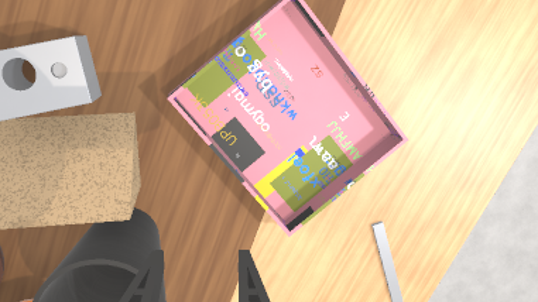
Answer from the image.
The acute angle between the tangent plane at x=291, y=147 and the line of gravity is 90 deg.
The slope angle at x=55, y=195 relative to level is 50 deg.
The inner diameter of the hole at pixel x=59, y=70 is 0.4 inches.
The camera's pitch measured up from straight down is 17 deg.
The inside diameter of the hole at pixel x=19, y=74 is 0.8 inches.
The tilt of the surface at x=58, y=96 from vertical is 90 deg.
